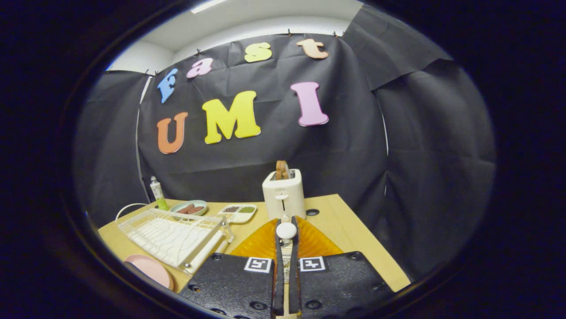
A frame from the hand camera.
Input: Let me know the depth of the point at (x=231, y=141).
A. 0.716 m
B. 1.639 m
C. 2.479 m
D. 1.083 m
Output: A.
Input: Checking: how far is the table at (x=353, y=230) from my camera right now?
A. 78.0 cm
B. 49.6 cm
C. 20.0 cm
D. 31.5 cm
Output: D.
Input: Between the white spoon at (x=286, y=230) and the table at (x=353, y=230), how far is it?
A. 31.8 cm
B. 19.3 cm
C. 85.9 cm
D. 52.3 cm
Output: A.
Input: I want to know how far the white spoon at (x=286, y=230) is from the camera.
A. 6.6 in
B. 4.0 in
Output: B.
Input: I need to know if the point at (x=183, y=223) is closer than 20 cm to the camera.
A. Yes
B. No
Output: B.
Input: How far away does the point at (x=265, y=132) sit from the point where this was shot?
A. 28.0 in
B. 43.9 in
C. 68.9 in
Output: A.
